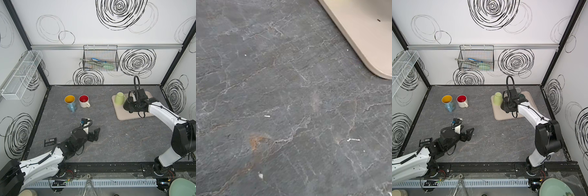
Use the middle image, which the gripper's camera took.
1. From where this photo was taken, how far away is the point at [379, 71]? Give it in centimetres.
Roughly 31.7 centimetres.
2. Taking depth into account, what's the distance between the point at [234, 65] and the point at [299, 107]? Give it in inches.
Looks like 3.1 inches.
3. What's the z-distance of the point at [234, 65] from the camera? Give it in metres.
0.271 metres, roughly.
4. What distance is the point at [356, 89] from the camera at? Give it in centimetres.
Estimated at 30.5 centimetres.
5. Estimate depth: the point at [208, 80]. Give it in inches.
Close to 10.0 inches.
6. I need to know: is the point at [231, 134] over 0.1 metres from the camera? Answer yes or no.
yes
